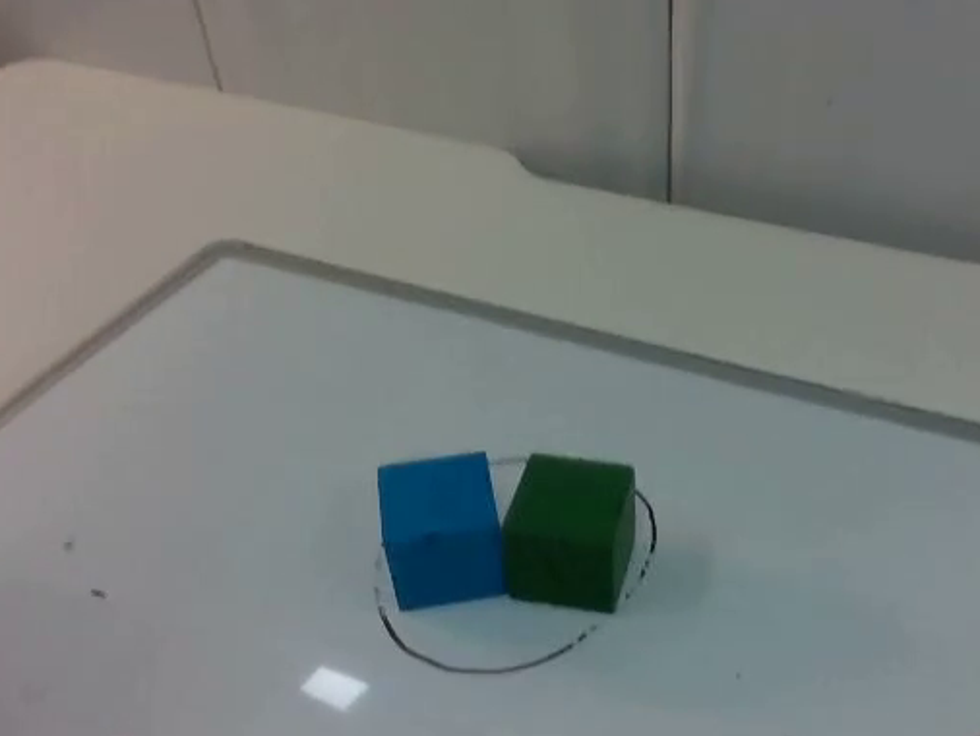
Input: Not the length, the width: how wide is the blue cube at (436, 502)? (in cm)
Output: 4.9 cm.
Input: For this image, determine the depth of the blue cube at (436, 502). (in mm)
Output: 509 mm.
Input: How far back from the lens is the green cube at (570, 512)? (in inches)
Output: 19.7 in.
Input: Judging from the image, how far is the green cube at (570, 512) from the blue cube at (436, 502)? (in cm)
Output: 5.8 cm.
